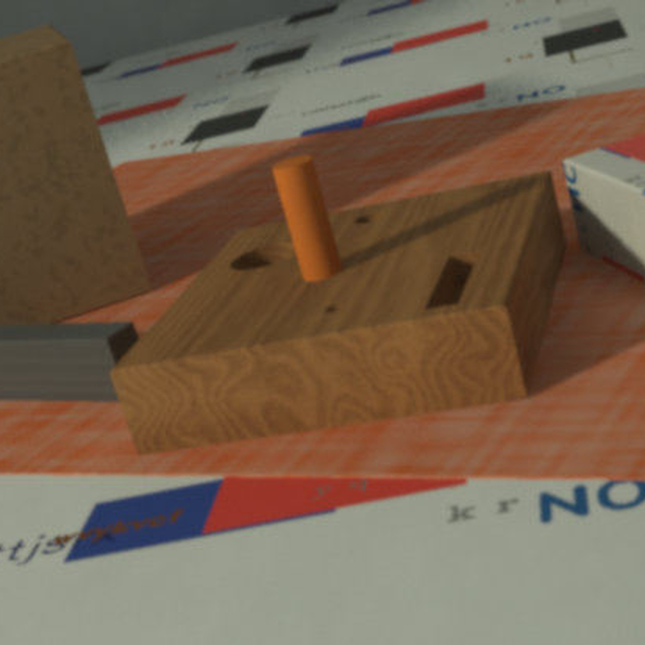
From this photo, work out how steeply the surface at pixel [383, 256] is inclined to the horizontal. ~0°
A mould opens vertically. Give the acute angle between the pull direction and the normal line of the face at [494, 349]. ~90°
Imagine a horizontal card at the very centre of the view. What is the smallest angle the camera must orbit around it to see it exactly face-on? ~72°
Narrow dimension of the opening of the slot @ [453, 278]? ~7 millimetres
